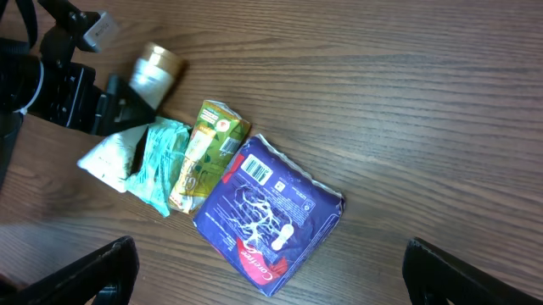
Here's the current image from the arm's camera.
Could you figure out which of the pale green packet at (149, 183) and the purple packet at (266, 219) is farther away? the pale green packet
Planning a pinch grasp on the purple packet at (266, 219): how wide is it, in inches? 4.8 inches
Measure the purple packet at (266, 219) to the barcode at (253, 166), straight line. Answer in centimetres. 5.6 centimetres
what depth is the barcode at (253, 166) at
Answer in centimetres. 29.2 centimetres
